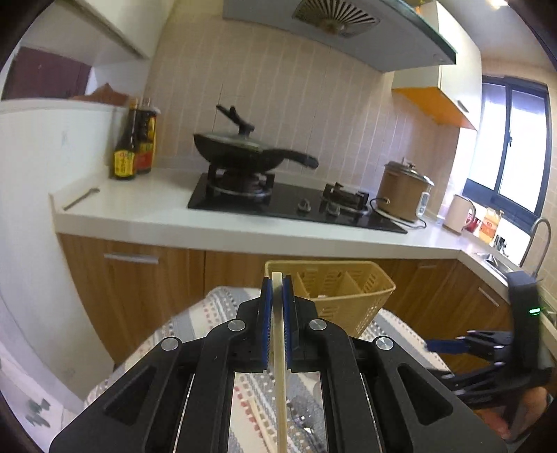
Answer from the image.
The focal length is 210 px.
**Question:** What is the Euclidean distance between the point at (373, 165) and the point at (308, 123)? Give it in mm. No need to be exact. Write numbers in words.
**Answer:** Four hundred fifty-eight millimetres.

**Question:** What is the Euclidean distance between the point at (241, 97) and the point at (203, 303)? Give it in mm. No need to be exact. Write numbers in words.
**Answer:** Eight hundred thirty-five millimetres.

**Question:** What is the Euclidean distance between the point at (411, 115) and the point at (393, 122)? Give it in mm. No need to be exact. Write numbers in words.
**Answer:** One hundred eighty-one millimetres.

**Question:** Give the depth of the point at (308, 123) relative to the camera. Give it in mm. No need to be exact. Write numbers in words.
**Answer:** Nine hundred seventeen millimetres.

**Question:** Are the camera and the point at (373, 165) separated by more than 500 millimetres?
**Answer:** Yep.

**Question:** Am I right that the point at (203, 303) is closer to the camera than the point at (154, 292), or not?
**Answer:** Yep.

